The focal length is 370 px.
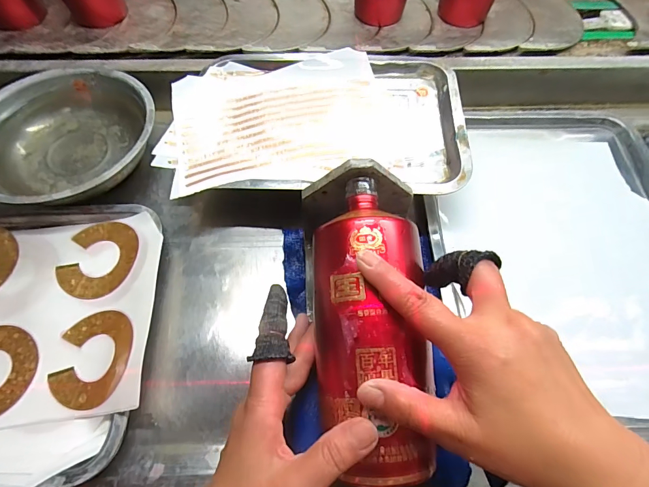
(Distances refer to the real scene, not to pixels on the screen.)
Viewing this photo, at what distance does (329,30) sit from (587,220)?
428 mm

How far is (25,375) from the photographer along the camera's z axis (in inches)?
12.90

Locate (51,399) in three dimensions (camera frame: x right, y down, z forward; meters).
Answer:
(-0.237, 0.135, 0.320)

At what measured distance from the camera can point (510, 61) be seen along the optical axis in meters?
0.50

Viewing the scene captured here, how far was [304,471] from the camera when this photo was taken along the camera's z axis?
20.5cm

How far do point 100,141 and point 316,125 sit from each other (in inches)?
10.47

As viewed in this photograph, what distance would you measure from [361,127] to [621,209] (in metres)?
0.32

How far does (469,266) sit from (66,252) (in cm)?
38.8

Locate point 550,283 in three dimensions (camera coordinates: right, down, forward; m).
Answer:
(0.241, 0.043, 0.394)

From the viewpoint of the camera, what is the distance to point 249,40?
1.697 ft

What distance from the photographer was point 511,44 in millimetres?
523

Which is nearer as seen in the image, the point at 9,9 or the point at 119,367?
the point at 119,367

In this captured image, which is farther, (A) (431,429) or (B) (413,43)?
(B) (413,43)

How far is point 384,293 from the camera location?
227 millimetres

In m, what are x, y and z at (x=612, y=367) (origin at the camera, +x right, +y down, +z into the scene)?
(0.264, 0.113, 0.338)

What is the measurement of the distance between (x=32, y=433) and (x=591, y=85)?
759 mm

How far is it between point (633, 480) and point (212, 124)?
0.43m

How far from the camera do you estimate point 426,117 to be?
1.396 feet

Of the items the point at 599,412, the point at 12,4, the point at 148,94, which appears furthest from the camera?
the point at 12,4

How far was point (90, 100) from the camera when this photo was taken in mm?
466

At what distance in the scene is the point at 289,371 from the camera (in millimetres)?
264

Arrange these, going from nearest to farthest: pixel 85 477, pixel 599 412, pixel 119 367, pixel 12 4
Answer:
pixel 599 412, pixel 85 477, pixel 119 367, pixel 12 4

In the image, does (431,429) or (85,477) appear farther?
(85,477)
